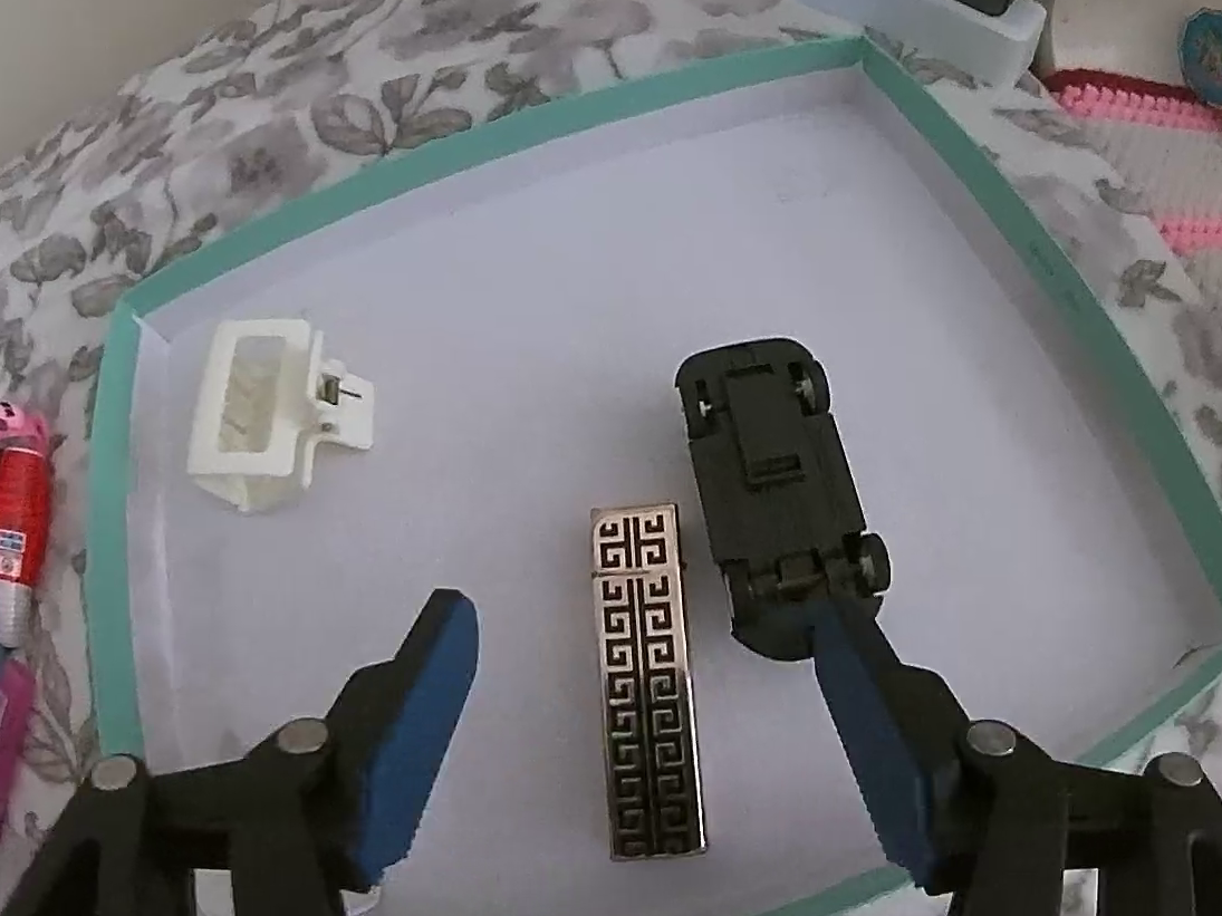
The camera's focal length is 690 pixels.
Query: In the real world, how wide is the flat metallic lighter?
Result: 1.9 centimetres
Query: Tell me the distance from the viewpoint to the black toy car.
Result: 14.4 centimetres
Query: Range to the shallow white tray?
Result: 16.0 centimetres
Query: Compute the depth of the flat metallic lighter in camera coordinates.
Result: 13.7 centimetres
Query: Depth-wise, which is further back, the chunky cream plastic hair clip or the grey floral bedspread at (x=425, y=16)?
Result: the grey floral bedspread
